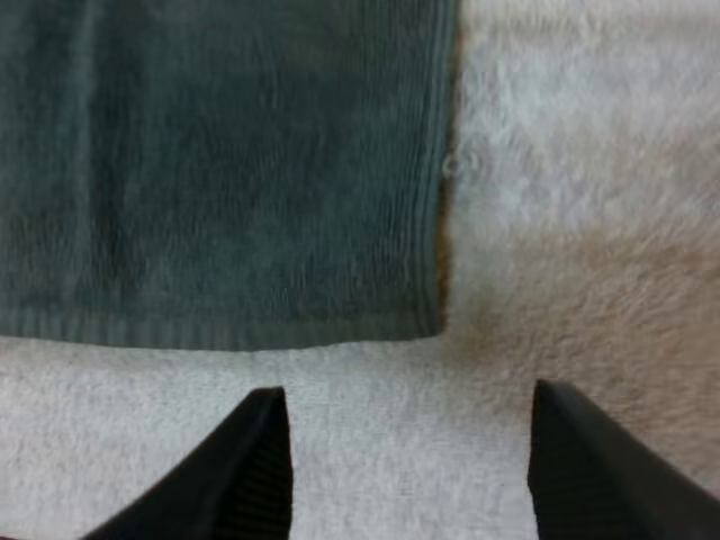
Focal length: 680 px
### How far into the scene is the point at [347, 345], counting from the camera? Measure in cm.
26.1

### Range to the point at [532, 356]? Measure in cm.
23.8

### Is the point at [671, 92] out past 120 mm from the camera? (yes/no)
Yes

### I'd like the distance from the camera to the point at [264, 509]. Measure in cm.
10.8

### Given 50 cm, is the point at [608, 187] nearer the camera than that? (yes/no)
Yes

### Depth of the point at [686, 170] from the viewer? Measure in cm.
21.9

